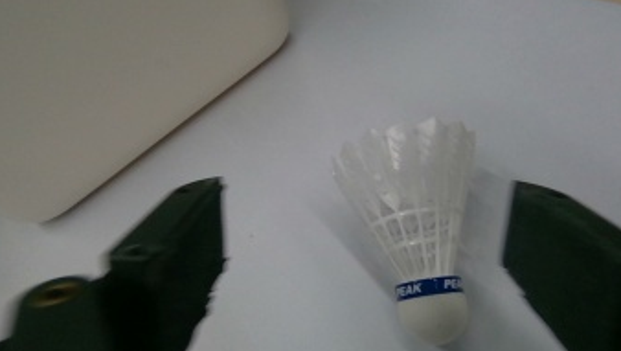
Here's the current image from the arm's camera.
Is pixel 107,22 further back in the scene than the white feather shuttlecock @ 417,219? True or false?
true
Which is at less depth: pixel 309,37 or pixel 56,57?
Pixel 56,57 is nearer.
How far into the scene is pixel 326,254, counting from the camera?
Looks like 19.4 cm.
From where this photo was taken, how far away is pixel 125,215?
About 26.0 cm.
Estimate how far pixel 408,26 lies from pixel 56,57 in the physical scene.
Best guess: 21.3 cm.
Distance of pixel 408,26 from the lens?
Pixel 408,26 sits about 27.1 cm away.
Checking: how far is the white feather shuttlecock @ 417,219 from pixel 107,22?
Close to 19.2 cm.
